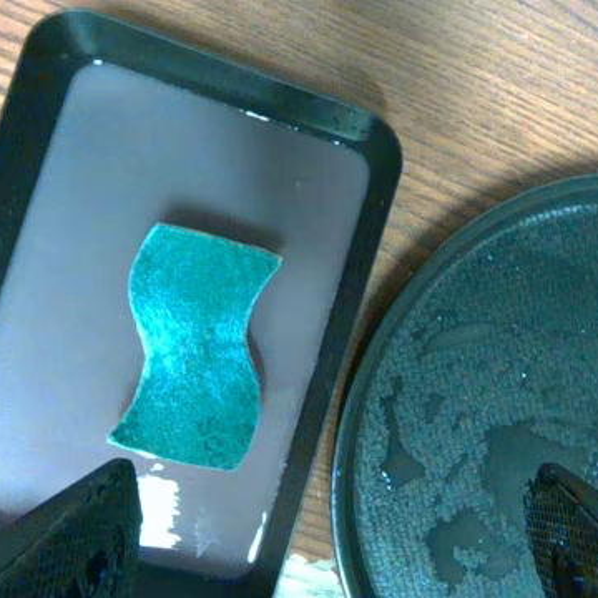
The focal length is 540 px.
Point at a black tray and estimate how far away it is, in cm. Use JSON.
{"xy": [77, 40], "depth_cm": 27.0}
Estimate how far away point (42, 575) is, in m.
0.066
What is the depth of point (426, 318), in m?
0.316
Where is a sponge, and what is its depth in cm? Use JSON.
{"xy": [200, 273], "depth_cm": 26.9}
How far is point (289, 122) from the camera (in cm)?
30.2
